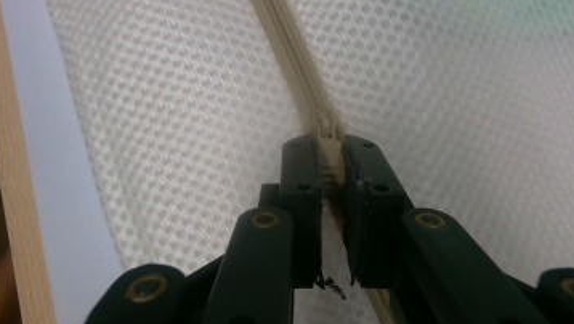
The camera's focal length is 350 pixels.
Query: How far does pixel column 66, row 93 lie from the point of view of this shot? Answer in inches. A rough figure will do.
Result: It's about 5in away.
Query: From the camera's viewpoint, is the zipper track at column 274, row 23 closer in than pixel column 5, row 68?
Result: yes
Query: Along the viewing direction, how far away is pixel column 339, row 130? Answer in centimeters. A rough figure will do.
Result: 11cm from the camera.
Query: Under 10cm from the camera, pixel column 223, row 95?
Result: no
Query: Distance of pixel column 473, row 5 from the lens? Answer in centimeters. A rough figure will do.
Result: The camera is 13cm from pixel column 473, row 5.
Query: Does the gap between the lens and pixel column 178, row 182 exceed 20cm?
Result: no
